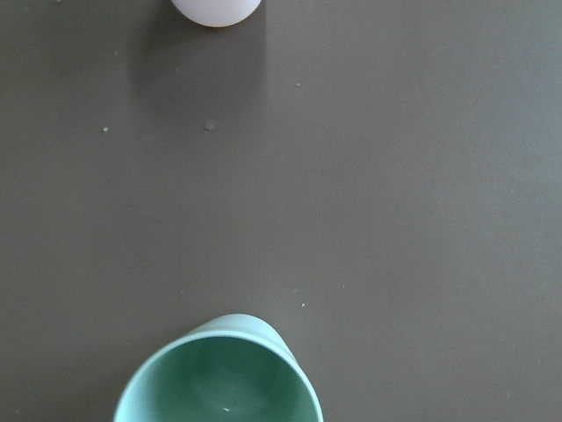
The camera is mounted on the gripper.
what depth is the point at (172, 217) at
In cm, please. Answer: 23.1 cm
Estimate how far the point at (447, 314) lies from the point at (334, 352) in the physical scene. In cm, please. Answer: 6.9 cm
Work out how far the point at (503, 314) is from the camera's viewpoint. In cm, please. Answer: 23.4 cm
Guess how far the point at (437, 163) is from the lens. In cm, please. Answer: 23.7 cm
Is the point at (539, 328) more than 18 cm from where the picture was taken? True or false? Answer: true
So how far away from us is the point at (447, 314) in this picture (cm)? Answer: 23.3 cm
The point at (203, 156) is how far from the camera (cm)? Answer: 23.3 cm
